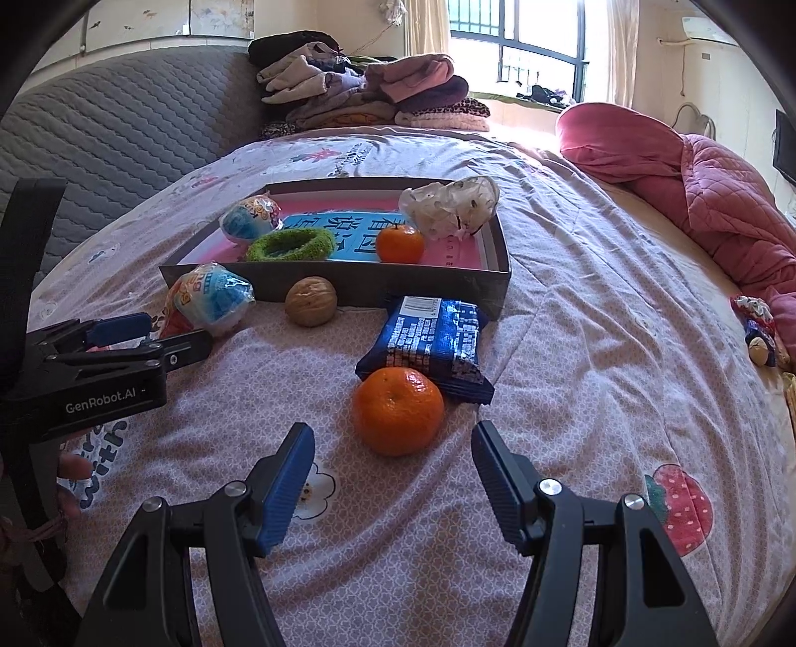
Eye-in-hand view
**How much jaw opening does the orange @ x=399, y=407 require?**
3.9 centimetres.

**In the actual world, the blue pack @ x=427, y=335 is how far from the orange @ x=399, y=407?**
4.8 centimetres.

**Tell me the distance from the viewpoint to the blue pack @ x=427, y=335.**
15.5 centimetres.

